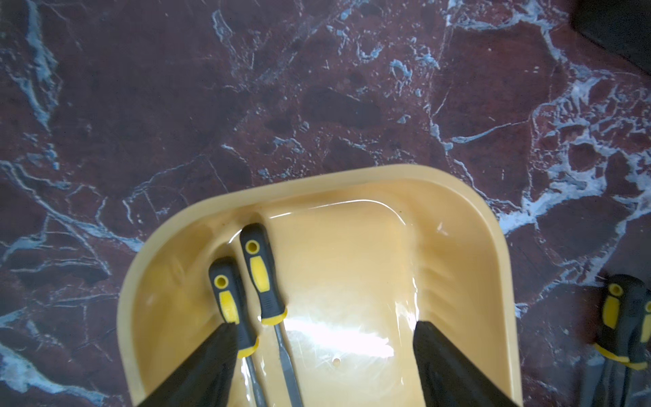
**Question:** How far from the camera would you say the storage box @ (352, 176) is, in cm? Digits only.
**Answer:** 9

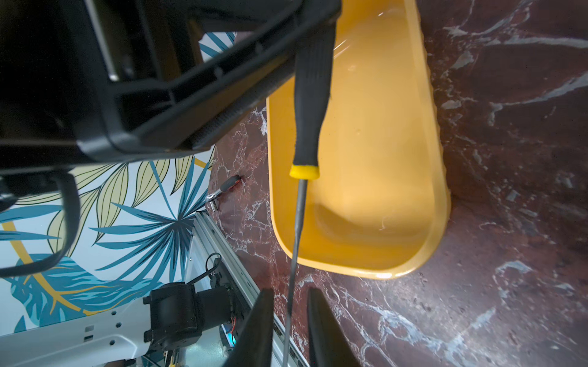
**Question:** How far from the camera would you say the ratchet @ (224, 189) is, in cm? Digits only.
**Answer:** 46

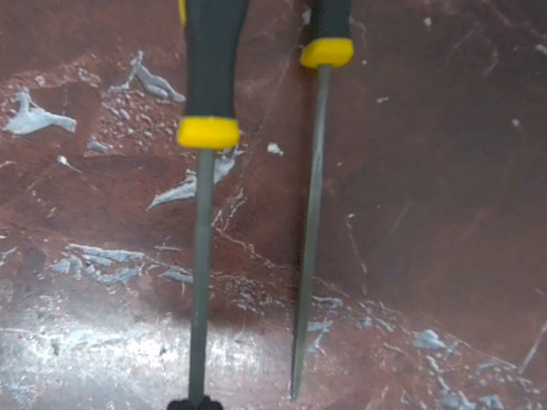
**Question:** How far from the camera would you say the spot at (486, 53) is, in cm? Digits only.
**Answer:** 13

